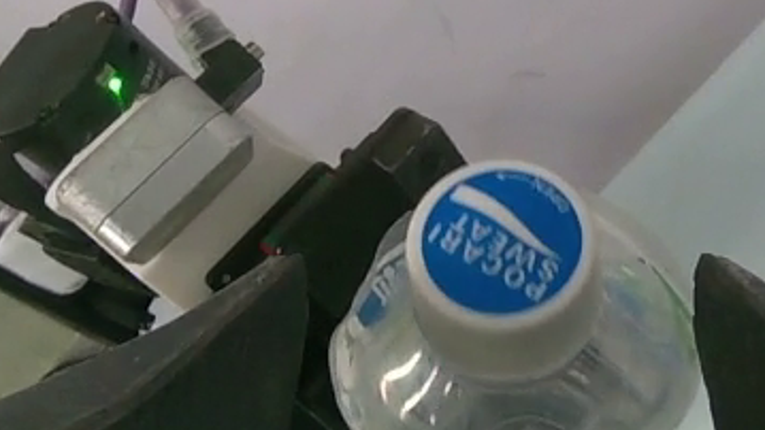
Is the claim 'the bottle seen at (518, 371) is not on the right side of the photo' correct?

no

To centre the bottle seen at (518, 371) by extending the frame, which side should I extend, right or left?

right

